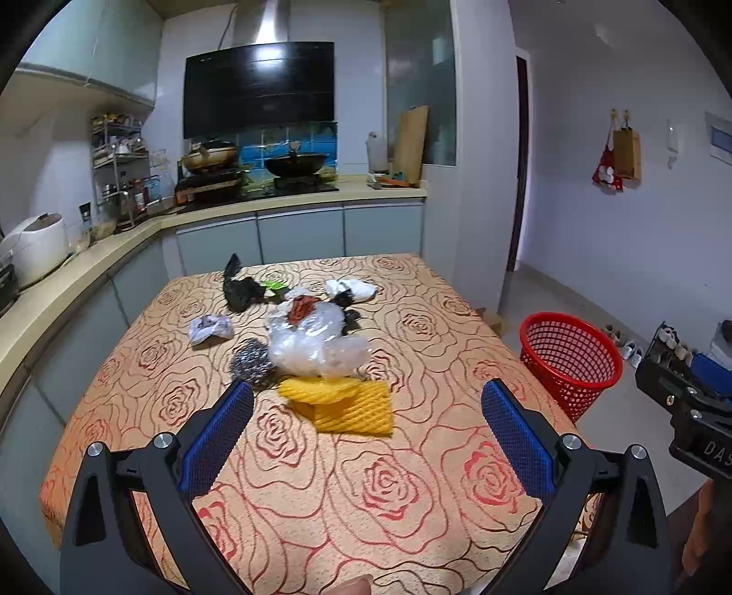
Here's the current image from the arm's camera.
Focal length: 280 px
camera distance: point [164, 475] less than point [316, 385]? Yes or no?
Yes

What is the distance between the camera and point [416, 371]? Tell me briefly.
It's 33.9 cm away.

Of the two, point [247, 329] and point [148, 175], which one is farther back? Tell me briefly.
Point [148, 175].

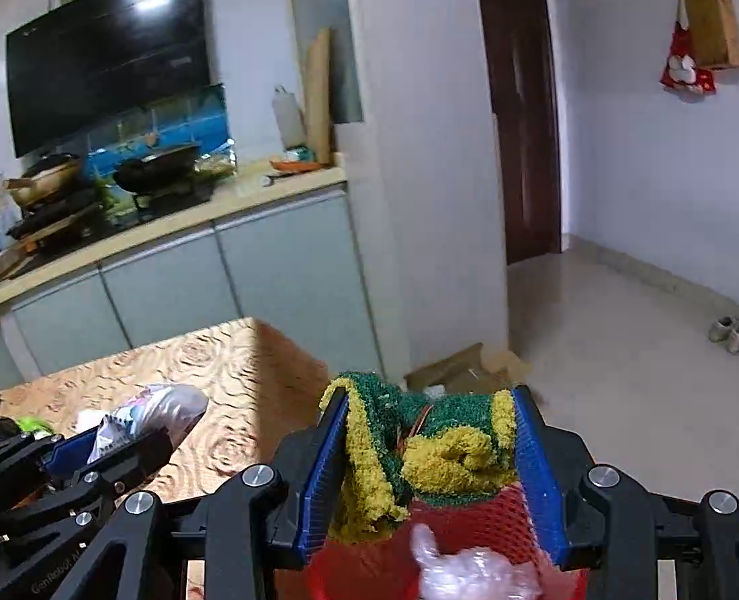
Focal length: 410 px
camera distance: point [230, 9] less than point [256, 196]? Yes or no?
No

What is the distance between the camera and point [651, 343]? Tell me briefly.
It's 132.2 cm away.

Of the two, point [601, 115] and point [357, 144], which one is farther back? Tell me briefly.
Point [601, 115].

